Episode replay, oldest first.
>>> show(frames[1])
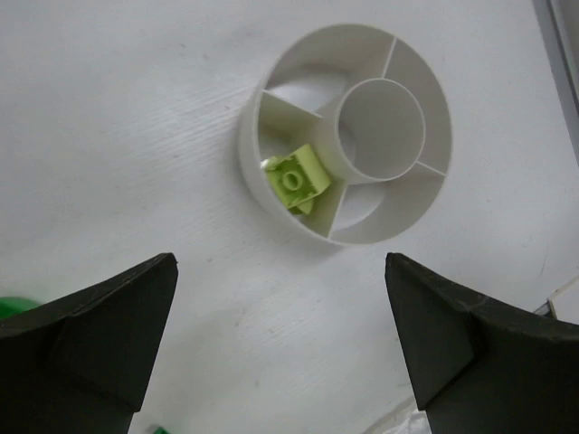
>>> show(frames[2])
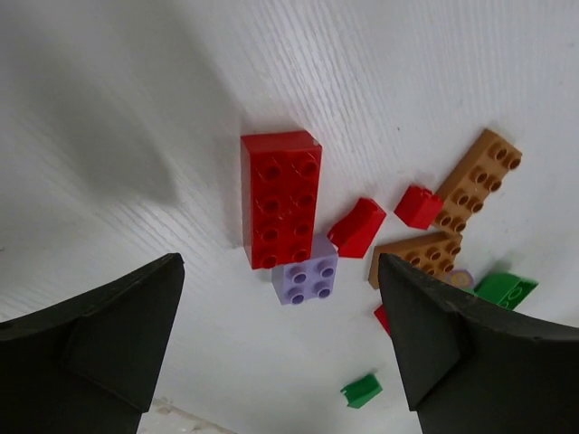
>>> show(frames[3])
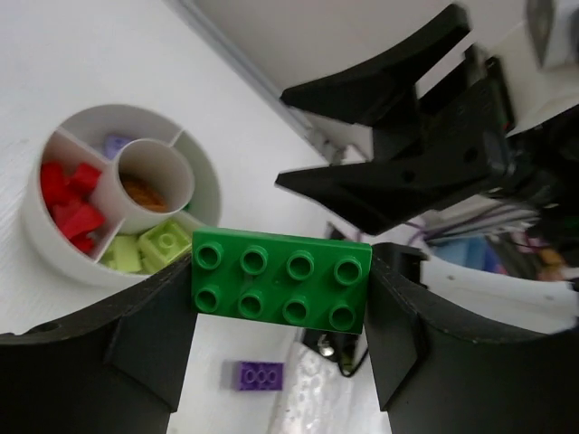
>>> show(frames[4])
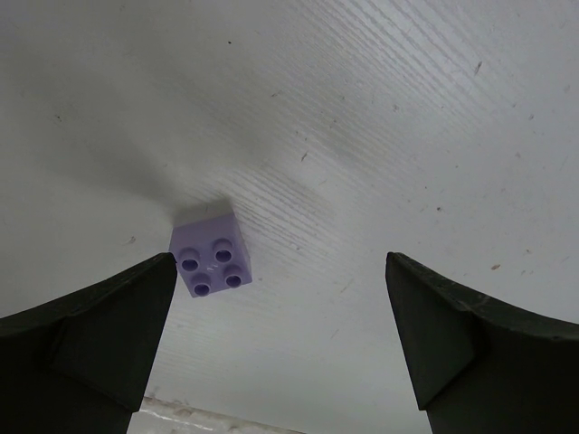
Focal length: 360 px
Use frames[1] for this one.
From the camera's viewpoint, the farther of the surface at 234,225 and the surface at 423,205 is the surface at 234,225.
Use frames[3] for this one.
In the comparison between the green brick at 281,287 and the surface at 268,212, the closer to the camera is the green brick at 281,287.
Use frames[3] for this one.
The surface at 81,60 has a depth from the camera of 14.8 inches.
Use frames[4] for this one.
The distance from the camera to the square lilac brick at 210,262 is 6.5 inches.
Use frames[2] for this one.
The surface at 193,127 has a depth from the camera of 5.7 inches.
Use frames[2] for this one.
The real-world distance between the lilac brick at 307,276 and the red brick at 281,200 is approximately 2.0 inches.
